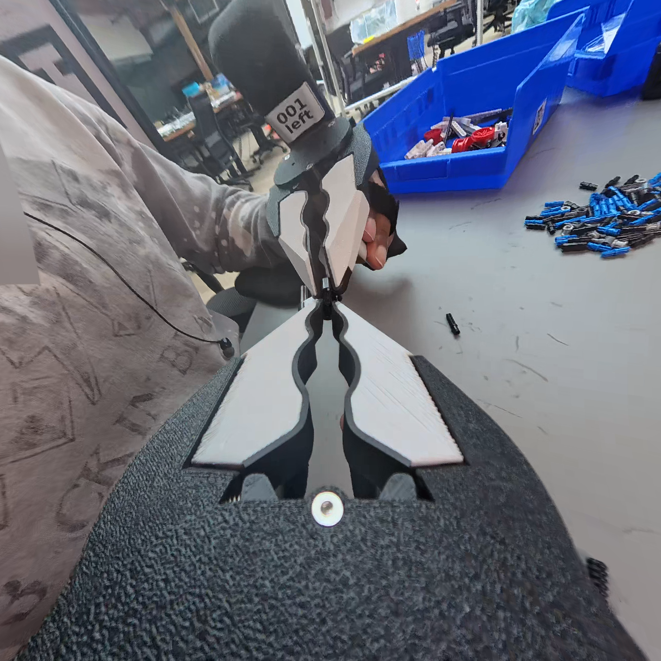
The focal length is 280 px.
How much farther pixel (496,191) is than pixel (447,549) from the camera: 30.2 cm.
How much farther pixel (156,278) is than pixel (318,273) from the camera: 9.6 cm.
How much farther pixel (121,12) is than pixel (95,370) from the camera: 398.5 cm.
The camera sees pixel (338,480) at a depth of 19.1 cm.
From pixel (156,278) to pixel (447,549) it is 29.3 cm.
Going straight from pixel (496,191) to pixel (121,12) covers 688.4 cm.
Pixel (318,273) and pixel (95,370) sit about 17.9 cm from each other.
